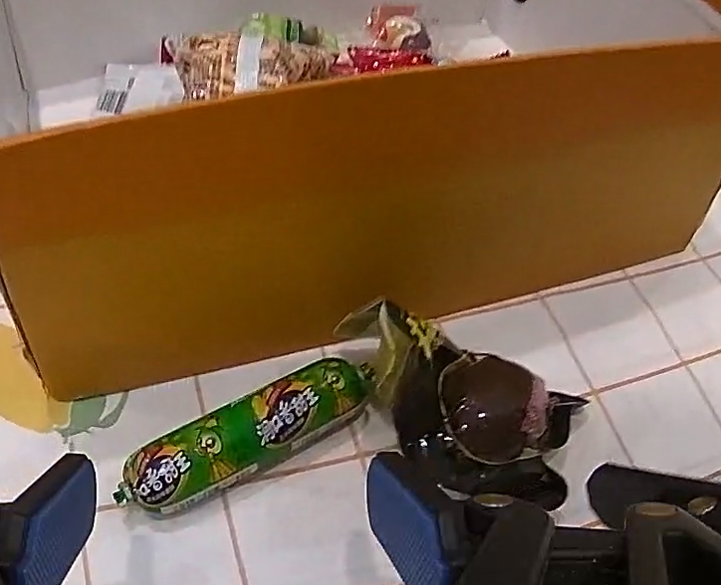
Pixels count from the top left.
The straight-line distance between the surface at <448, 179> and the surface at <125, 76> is two hundred sixteen millimetres.
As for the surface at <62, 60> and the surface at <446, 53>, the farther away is the surface at <446, 53>.
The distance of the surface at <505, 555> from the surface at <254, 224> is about one hundred forty-six millimetres.
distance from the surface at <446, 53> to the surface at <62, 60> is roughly two hundred twenty millimetres
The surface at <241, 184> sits two hundred three millimetres from the camera.
